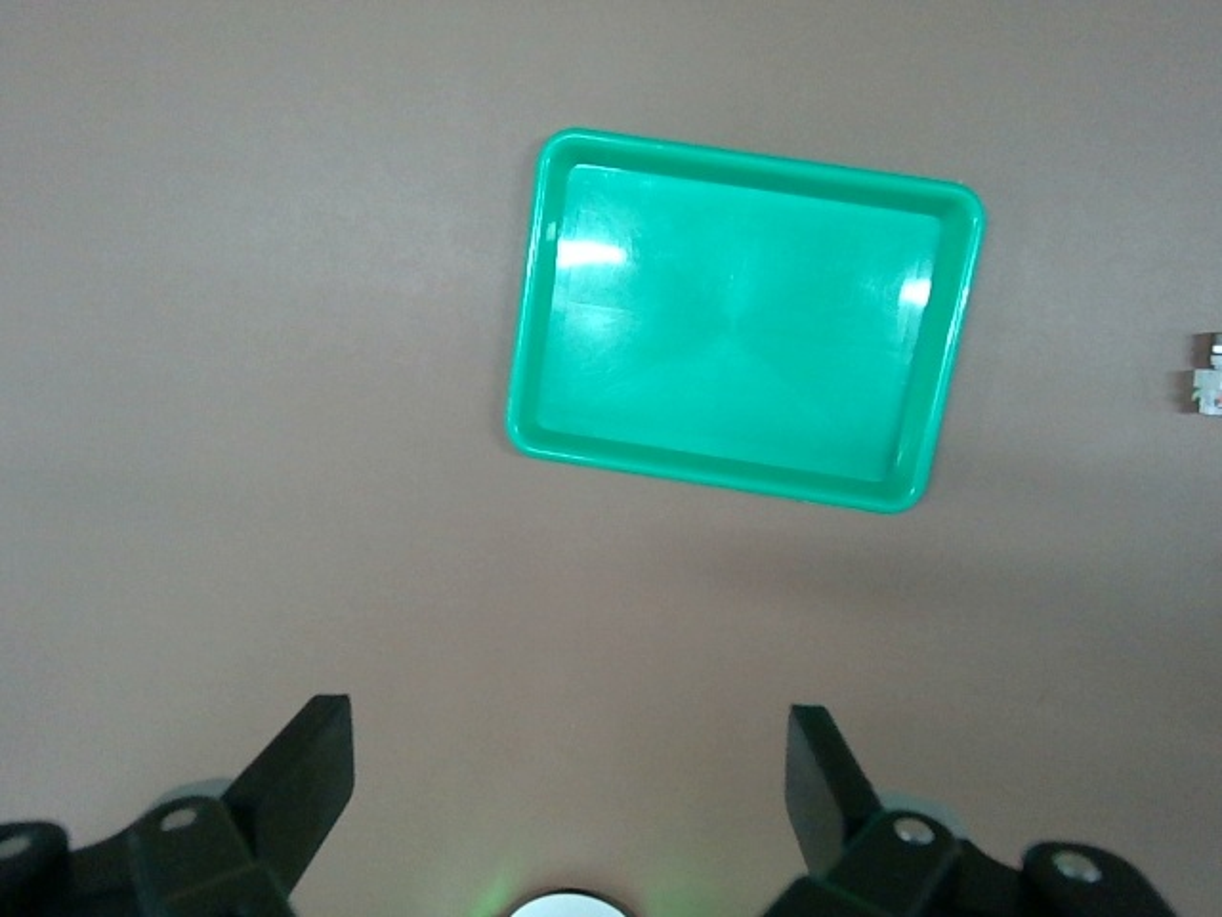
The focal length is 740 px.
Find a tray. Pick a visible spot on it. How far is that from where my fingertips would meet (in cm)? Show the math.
Where the fingertips would meet: at (570, 746), depth ≈ 16.4 cm
Tray: at (739, 323), depth ≈ 59.1 cm
Forward = object depth - fingertip depth = 59.1 - 16.4 = 42.7 cm
Right of the fingertips ≈ 10.8 cm
Down from the fingertips ≈ -17.6 cm
Total distance = sqrt(forward^2 + right^2 + down^2) = sqrt(42.7^2 + 10.8^2 + (-17.6)^2) = 47.4 cm
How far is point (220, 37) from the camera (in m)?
0.571
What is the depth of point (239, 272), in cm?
60.3
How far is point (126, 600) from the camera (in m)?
0.660
